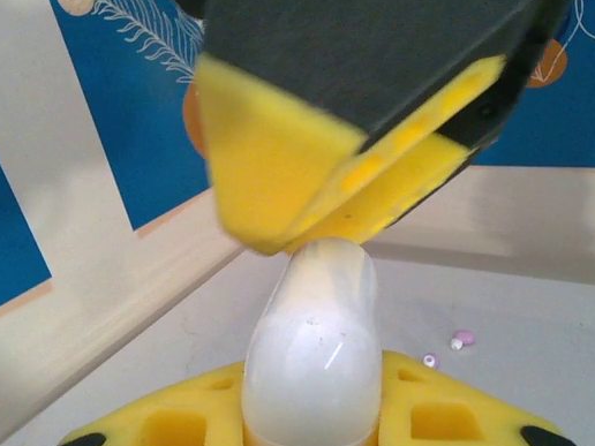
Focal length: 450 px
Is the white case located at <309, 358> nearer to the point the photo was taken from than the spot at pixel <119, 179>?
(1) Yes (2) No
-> (1) Yes
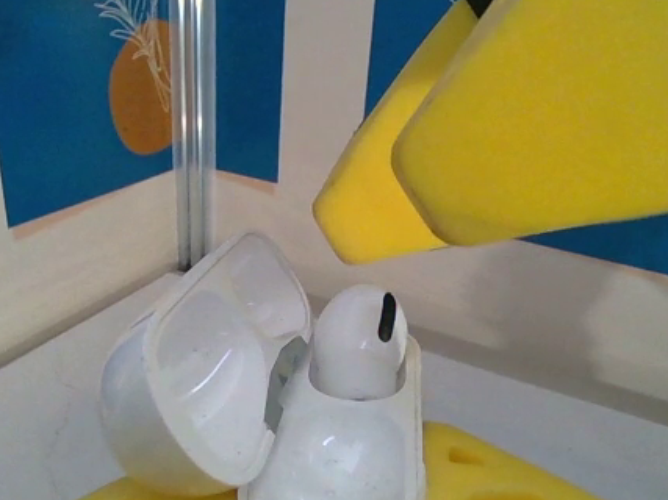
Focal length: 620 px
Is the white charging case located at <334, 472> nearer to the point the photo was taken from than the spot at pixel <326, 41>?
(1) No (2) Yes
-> (2) Yes
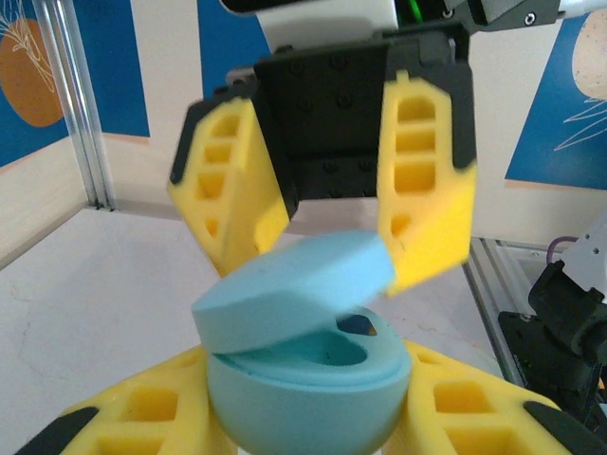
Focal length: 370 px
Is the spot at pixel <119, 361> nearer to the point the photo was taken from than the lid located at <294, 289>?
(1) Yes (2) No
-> (2) No
